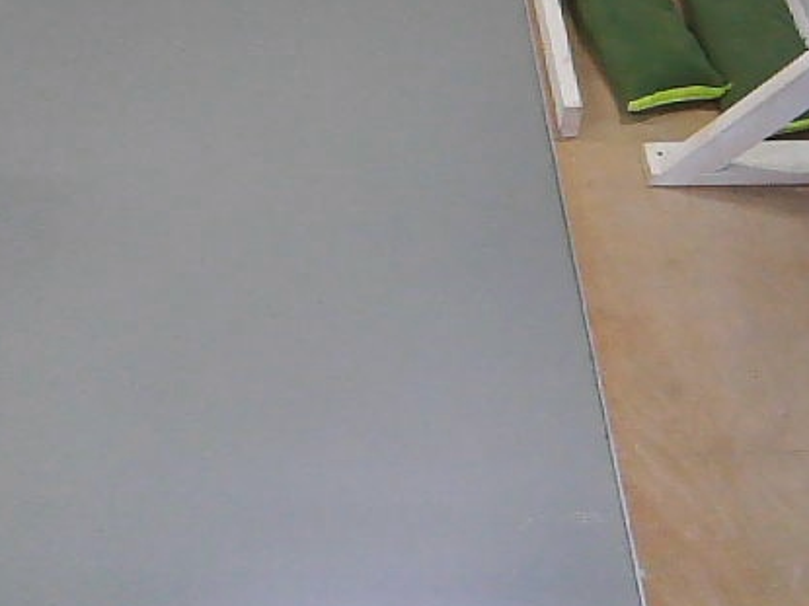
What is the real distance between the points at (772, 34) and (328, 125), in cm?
87.3
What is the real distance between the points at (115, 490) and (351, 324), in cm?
43.3
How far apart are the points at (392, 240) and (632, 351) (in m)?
0.438
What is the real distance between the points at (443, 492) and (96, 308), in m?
0.643
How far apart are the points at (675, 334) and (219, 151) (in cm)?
87.6
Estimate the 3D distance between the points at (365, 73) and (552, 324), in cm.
67.6
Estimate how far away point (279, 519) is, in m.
1.330
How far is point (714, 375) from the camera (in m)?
1.468
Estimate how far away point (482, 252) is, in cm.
163.0
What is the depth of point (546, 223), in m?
1.668
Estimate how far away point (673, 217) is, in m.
1.655
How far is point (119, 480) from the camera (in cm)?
137.9
